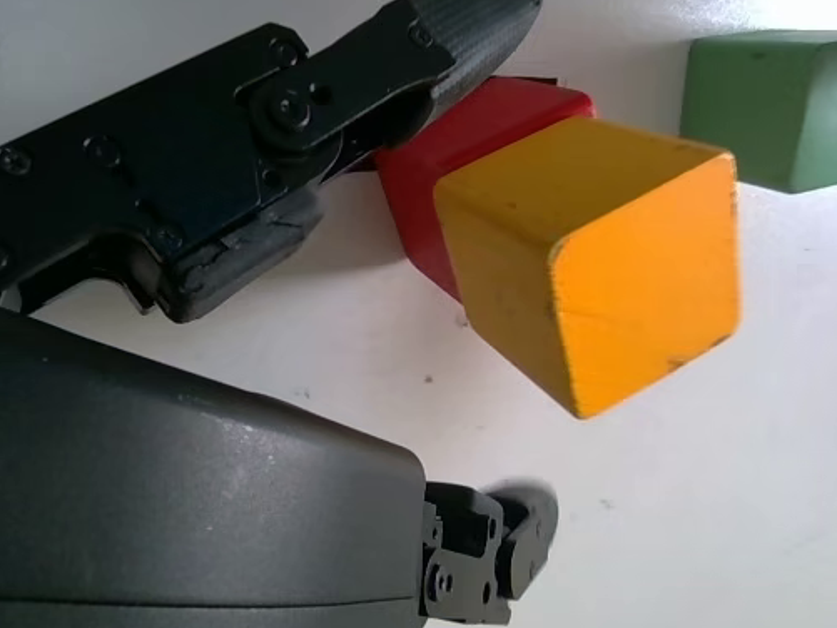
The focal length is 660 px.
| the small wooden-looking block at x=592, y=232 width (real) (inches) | 2.5 |
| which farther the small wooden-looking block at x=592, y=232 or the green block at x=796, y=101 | green block |
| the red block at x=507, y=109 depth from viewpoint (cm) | 17.0 |
